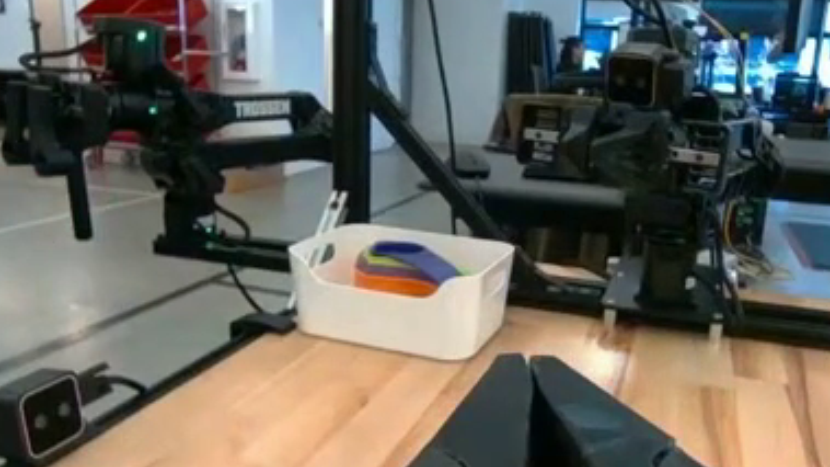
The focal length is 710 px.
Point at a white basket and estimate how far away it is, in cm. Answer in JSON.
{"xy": [441, 327], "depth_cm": 63.2}
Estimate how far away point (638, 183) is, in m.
0.571
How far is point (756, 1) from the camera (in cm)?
501.6
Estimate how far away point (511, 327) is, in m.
0.724
